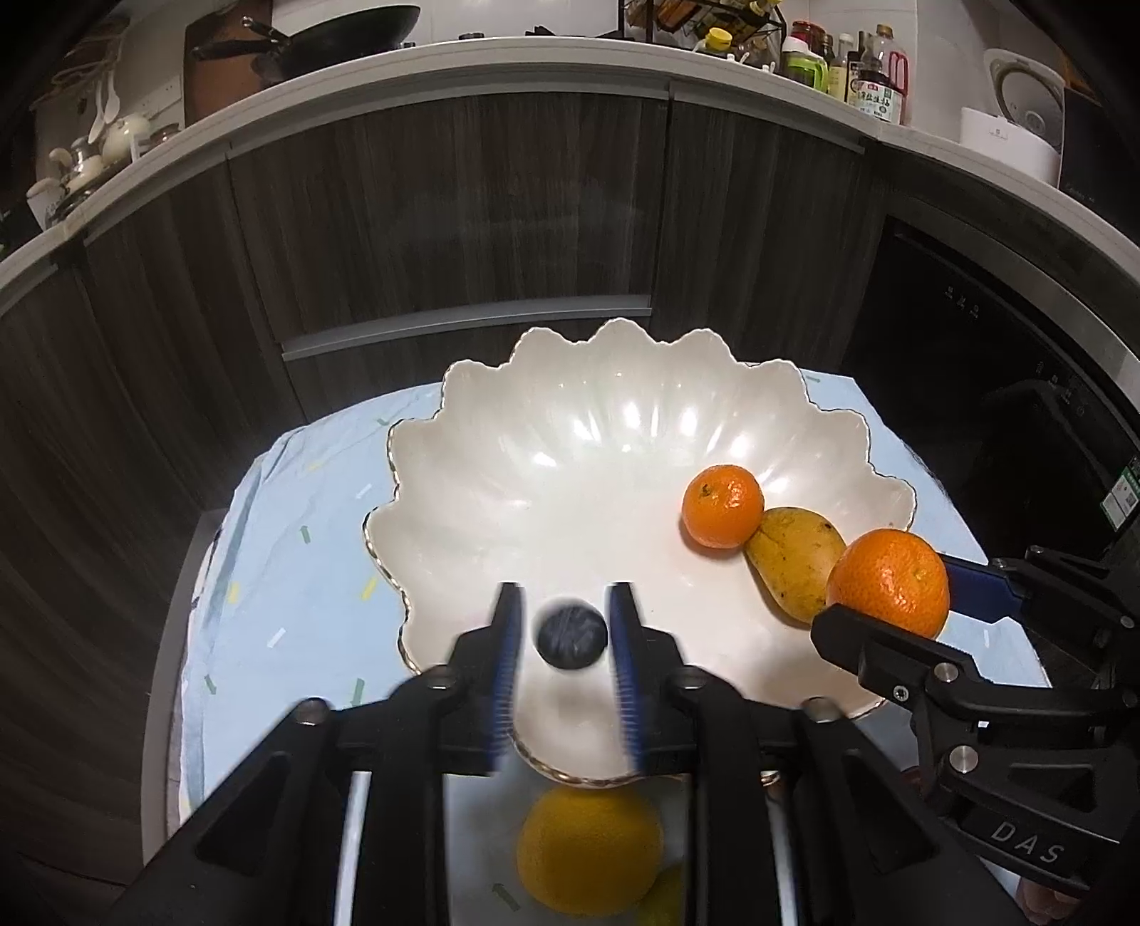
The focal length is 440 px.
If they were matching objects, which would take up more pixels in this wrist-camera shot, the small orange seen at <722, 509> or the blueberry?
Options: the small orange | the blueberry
the blueberry
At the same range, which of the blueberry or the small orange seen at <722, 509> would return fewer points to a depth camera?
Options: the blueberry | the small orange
the blueberry
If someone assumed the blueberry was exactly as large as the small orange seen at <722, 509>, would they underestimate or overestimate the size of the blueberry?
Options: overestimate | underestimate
overestimate
